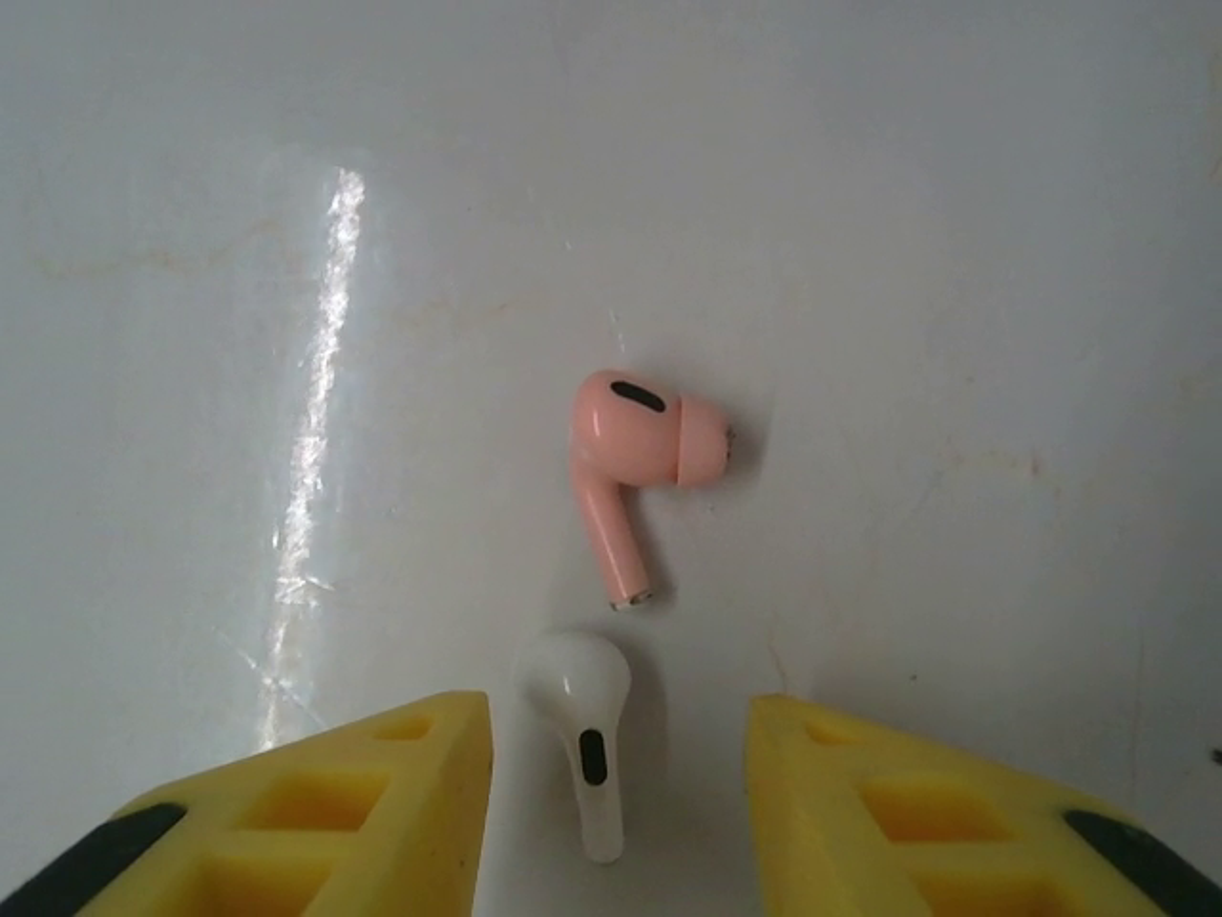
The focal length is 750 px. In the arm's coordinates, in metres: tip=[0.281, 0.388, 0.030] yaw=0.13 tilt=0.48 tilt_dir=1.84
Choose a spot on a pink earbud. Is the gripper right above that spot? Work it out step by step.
Pink earbud: at (638, 434)
Spot straight below the gripper: (621, 707)
Offset right in the picture ≈ 0.003 m
Offset up in the picture ≈ 0.037 m
Picture right, in the arm's axes = (cos(yaw), sin(yaw)) = (cos(0.13), sin(0.13)) = (0.992, 0.130)
Picture up, in the arm's axes = (-sin(yaw), cos(yaw)) = (-0.130, 0.992)
Move = offset right · picture right + offset up · picture up = 0.003 · (0.992, 0.130) + 0.037 · (-0.130, 0.992) = (-0.002, 0.037) m
Goal = tip + move = (0.281, 0.388) + (-0.002, 0.037) = (0.279, 0.425) m
Distance to move = √((-0.002)² + 0.037²) = 0.037 m
Lined up (within 0.02 m)? 0.037 ≥ 0.02, so no
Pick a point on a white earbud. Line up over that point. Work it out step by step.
White earbud: at (575, 679)
Spot straight below the gripper: (621, 707)
Offset right in the picture ≈ -0.007 m
Offset up in the picture ≈ 0.004 m
Picture right, in the arm's axes = (cos(yaw), sin(yaw)) = (cos(0.13), sin(0.13)) = (0.992, 0.130)
Picture up, in the arm's axes = (-sin(yaw), cos(yaw)) = (-0.130, 0.992)
Move = offset right · picture right + offset up · picture up = -0.007 · (0.992, 0.130) + 0.004 · (-0.130, 0.992) = (-0.007, 0.003) m
Goal = tip + move = (0.281, 0.388) + (-0.007, 0.003) = (0.274, 0.391) m
Distance to move = √((-0.007)² + 0.003²) = 0.008 m
Lined up before moving (within 0.02 m)? 0.008 < 0.02, so yes
